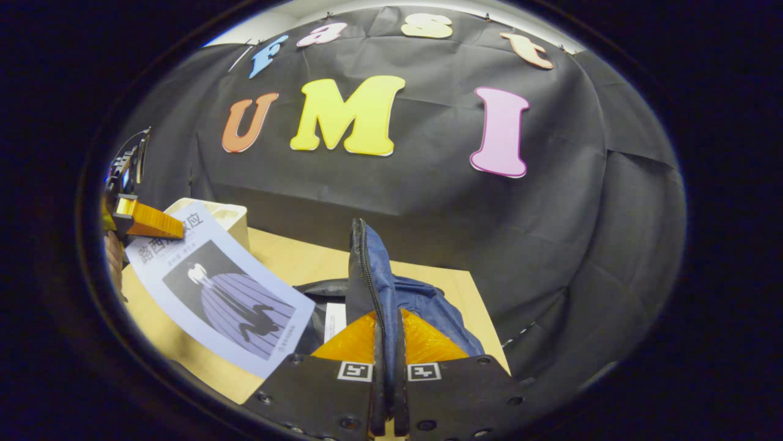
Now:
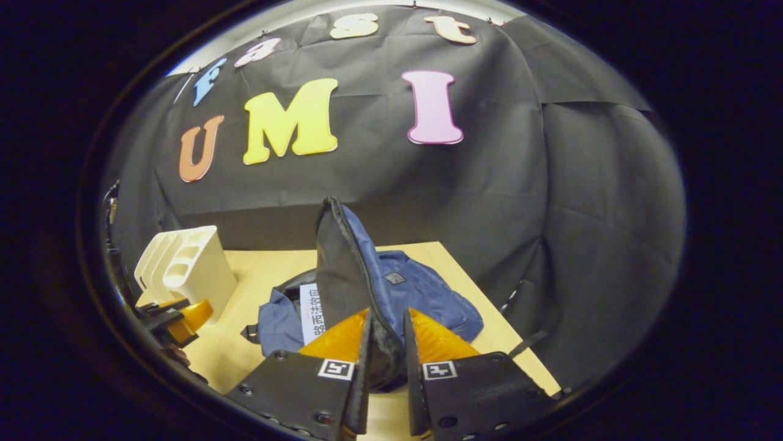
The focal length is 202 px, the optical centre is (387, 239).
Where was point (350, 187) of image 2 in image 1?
[396, 198]
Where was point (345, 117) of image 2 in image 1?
[408, 123]
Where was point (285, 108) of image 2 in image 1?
[344, 99]
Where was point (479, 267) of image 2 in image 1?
[500, 304]
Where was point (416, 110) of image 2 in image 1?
[484, 132]
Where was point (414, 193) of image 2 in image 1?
[459, 219]
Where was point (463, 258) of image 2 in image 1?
[486, 292]
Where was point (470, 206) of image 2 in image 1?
[510, 243]
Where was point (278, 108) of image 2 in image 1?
[336, 98]
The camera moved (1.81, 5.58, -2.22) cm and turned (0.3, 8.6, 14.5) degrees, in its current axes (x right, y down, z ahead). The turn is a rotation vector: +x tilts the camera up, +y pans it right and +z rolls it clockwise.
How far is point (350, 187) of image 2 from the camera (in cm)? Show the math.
In image 1: (396, 198)
Lens distortion: too large to triangulate
Depth by eye: about 56.2 cm
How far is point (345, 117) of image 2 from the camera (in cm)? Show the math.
In image 1: (408, 123)
Lens distortion: too large to triangulate
Depth by eye: about 48.2 cm
